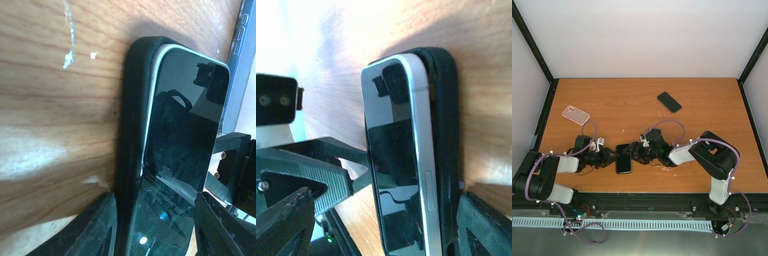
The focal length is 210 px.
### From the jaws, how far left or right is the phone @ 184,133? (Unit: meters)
0.014 metres right

